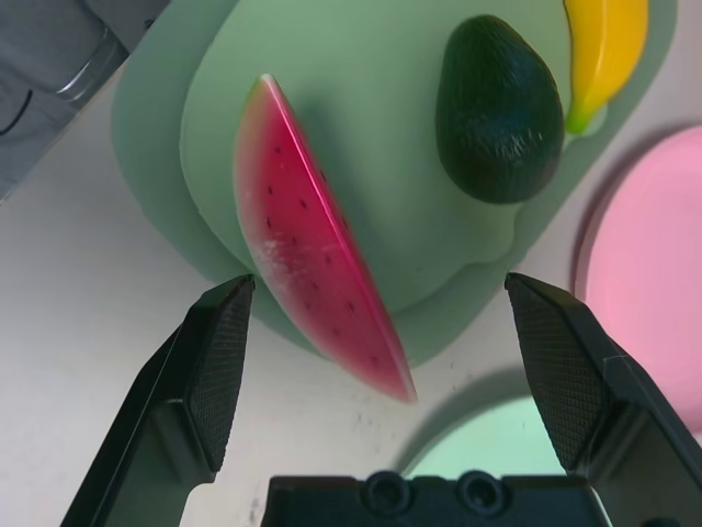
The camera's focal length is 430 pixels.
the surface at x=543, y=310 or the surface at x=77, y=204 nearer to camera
surface at x=543, y=310
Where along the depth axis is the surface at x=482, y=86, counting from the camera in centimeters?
18.9
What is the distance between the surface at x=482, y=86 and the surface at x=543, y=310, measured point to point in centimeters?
12.5
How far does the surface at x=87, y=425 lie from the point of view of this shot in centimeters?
19.7
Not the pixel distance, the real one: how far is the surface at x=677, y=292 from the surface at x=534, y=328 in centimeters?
21.9
